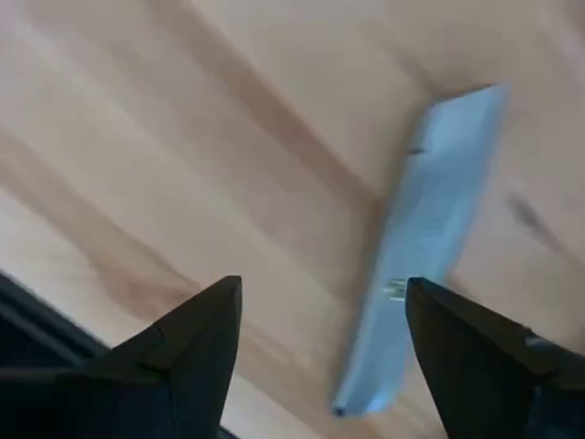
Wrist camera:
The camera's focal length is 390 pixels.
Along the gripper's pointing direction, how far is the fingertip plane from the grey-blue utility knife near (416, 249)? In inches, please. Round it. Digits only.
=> 2
